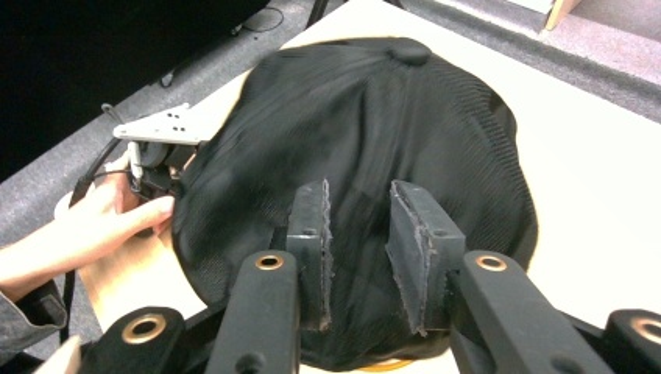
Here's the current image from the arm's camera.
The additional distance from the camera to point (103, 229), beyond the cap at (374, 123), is 18.5 cm.
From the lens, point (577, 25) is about 129.7 cm away.
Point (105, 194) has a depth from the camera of 32.7 cm.
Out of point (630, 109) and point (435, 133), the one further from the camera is point (630, 109).
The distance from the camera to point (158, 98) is 153.5 cm.
